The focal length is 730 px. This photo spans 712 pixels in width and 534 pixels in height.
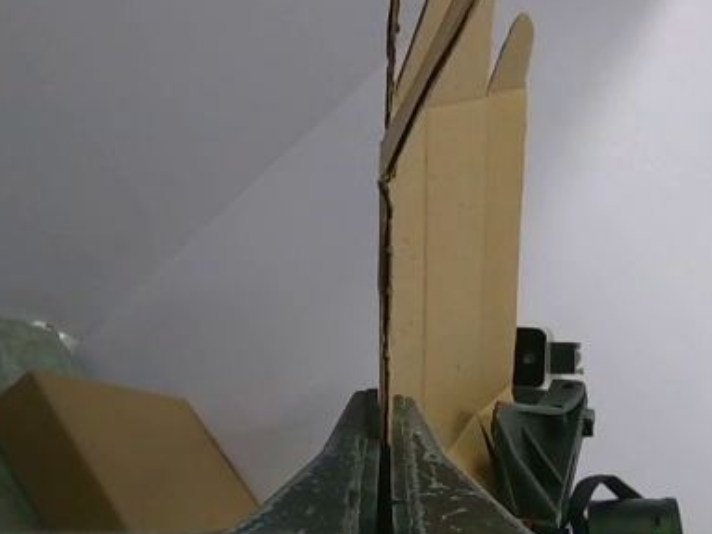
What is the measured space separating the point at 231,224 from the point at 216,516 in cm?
36.5

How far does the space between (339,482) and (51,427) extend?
589 mm

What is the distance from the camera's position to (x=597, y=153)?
840mm

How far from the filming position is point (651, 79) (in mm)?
845

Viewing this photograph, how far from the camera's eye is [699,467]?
29.44 inches

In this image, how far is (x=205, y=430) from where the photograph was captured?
84.6 centimetres

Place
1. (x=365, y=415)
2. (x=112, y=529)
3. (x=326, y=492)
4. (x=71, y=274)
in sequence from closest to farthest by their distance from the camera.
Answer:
(x=326, y=492) < (x=365, y=415) < (x=112, y=529) < (x=71, y=274)

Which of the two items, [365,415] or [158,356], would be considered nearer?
[365,415]

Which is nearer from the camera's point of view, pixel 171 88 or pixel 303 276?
pixel 171 88

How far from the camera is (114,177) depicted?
0.77 metres

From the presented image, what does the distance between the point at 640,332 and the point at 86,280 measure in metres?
0.64

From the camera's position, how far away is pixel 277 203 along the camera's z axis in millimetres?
909

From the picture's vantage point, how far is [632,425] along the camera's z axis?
769mm

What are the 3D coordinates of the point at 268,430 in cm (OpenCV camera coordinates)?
(-10.1, 19.1, 84.2)

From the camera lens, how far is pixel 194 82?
2.435 ft

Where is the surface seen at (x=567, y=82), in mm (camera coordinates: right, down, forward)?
(251, -217, 866)

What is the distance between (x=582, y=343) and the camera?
0.80 metres

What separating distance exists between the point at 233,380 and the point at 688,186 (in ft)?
1.88

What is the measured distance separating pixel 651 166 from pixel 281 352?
18.82 inches

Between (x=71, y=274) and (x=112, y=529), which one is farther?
(x=71, y=274)

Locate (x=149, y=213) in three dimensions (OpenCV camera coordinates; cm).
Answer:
(-23.4, -6.0, 84.9)

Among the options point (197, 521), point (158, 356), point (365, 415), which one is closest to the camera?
point (365, 415)

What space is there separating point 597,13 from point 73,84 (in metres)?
0.59
